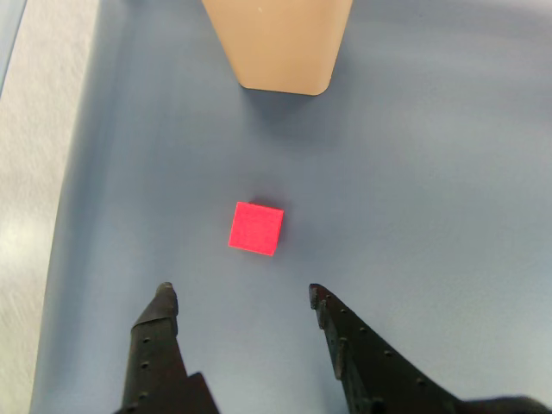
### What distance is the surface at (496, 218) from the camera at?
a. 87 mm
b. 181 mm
b.

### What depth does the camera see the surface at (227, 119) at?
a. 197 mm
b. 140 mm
a.

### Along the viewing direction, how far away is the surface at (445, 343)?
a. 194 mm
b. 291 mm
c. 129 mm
a.

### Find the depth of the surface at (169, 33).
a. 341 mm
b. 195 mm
b.

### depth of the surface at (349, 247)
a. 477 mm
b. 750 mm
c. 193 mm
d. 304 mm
c.

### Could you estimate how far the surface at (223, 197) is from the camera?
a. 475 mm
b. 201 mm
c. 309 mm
b.

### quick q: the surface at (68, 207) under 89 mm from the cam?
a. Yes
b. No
b.

